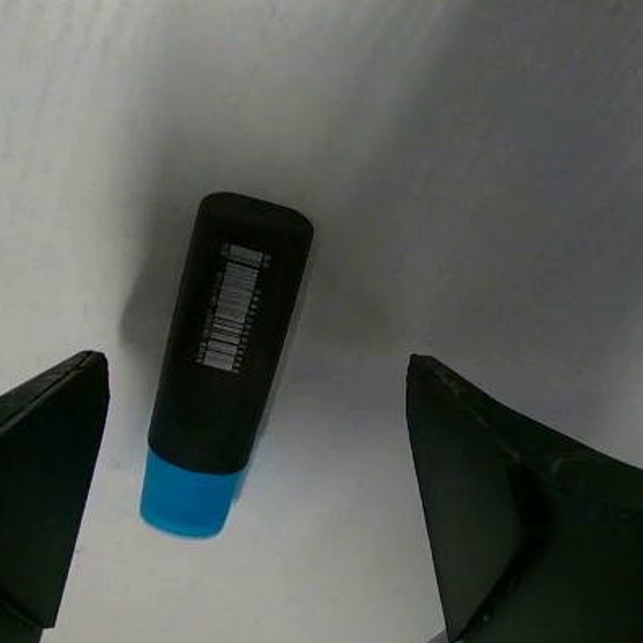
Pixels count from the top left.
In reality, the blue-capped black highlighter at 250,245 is 2.6 centimetres wide.
